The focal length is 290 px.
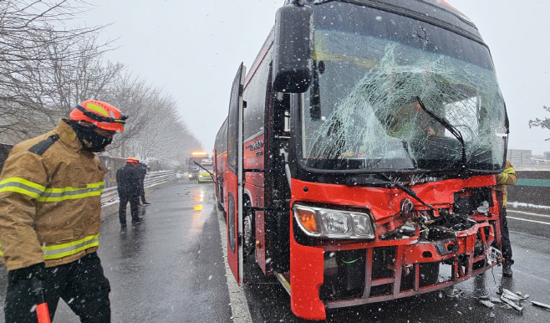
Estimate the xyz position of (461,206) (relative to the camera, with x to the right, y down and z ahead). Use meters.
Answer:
(1.86, 0.44, 2.84)

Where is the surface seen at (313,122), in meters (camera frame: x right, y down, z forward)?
(0.32, -0.32, 2.32)

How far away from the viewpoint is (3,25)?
5.61m

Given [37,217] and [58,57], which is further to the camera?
[58,57]

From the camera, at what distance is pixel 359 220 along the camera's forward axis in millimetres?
2189

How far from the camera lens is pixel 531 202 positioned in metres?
9.09

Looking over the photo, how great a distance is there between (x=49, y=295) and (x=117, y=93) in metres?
20.2

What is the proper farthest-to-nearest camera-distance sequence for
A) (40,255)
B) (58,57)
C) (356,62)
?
(58,57)
(356,62)
(40,255)

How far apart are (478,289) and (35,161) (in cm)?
456

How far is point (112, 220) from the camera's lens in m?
9.22

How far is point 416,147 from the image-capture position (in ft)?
8.13

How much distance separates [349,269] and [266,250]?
95cm

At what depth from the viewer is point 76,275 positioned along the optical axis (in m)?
2.19

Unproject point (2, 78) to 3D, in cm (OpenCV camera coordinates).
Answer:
(-594, -181, 624)

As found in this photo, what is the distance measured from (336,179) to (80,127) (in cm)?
198

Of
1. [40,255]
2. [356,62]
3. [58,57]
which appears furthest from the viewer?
[58,57]

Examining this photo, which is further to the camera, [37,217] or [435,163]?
[435,163]

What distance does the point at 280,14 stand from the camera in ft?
6.89

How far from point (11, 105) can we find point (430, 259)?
29.4ft

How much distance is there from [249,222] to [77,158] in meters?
1.81

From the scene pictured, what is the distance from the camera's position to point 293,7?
2.10 metres

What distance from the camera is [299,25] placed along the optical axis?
6.88 feet

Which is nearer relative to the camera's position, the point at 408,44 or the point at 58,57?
the point at 408,44
